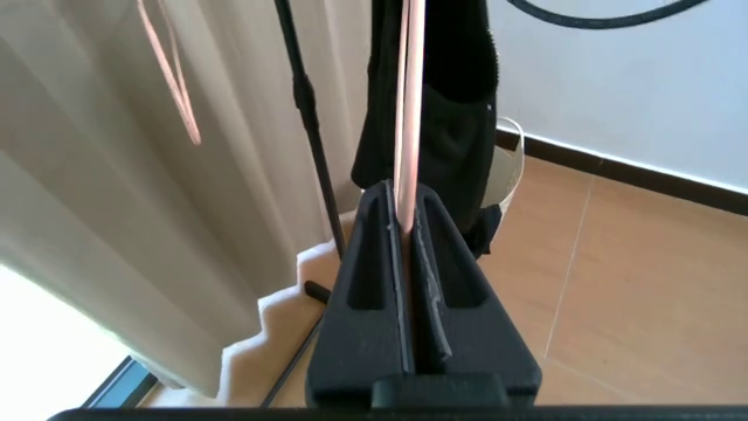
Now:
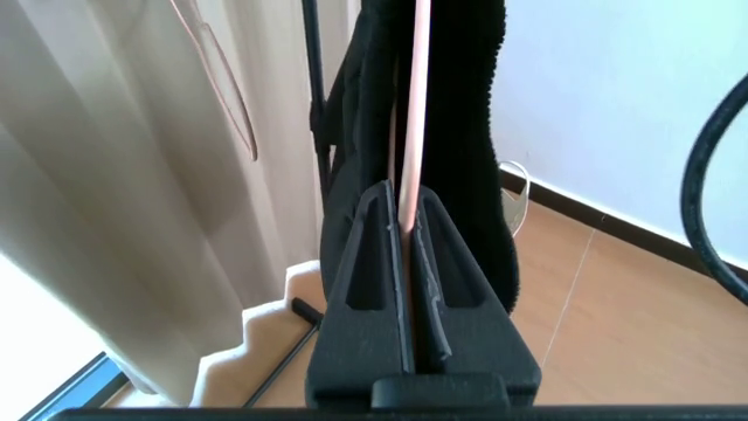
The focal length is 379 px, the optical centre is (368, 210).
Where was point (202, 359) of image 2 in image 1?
[224, 350]
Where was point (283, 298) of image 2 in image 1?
[296, 283]
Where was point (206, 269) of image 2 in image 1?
[214, 262]
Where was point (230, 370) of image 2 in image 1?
[253, 358]
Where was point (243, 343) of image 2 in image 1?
[262, 331]
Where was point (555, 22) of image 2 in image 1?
out of view
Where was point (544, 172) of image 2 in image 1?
[538, 127]
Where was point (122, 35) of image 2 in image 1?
[91, 34]
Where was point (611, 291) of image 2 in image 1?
[617, 234]
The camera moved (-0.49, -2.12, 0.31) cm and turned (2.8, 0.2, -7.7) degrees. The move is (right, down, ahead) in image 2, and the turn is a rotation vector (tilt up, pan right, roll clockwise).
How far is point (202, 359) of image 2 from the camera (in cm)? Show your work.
In image 1: (224, 350)
Lens distortion: small
Without the rotation = (224, 350) rotated by (-2.8, -0.2, 7.7) degrees = (201, 350)
Shift in y = 350 − 359 = -9 px, too small to triangulate
Estimated depth ≈ 111.0 cm
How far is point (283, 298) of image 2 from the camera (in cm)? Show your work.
In image 1: (296, 283)
Lens distortion: small
Without the rotation = (296, 283) rotated by (-2.8, -0.2, 7.7) degrees = (283, 292)
Shift in y = 292 − 298 = -6 px, too small to triangulate
Estimated depth ≈ 119.9 cm
